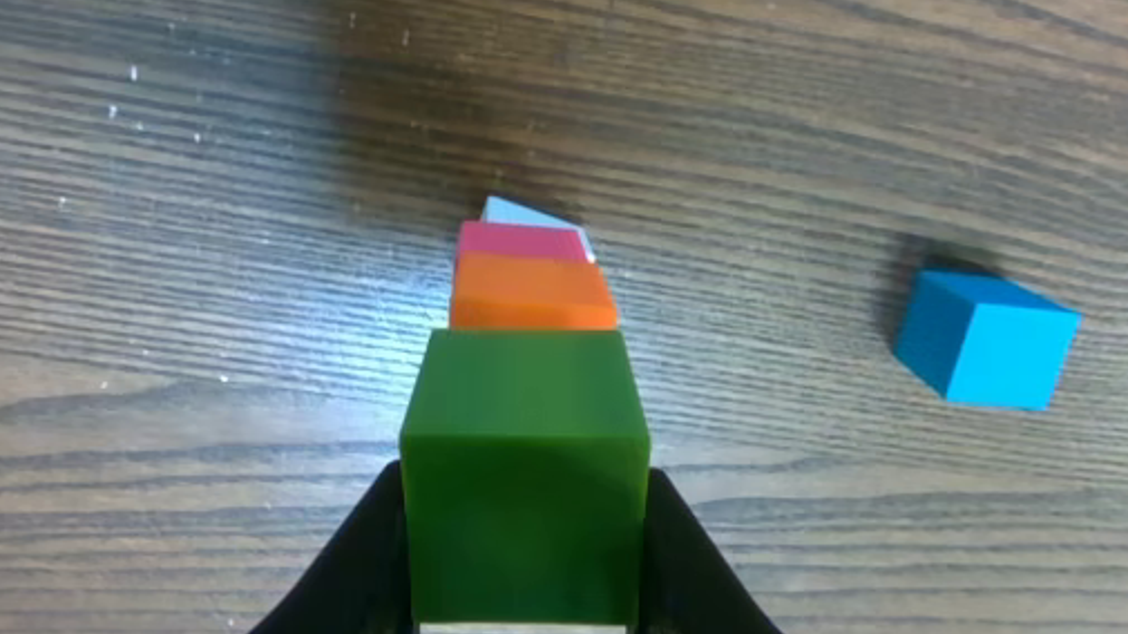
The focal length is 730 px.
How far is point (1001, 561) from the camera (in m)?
0.225
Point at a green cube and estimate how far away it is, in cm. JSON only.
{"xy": [523, 460], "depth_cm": 7.5}
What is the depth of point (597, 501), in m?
0.076
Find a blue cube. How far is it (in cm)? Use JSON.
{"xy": [986, 340], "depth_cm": 17.2}
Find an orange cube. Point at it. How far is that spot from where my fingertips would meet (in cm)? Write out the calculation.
Where the fingertips would meet: pixel (517, 509), depth: about 9.9 cm
Orange cube: pixel (534, 293), depth: about 11.4 cm
Forward = object depth - fingertip depth = 11.4 - 9.9 = 1.5 cm
Right of the fingertips: about 0.3 cm
Down from the fingertips: about -2.9 cm
Total distance = sqrt(forward^2 + right^2 + down^2) = sqrt(1.5^2 + 0.3^2 + (-2.9)^2) = 3.3 cm
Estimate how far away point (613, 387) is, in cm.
8.3
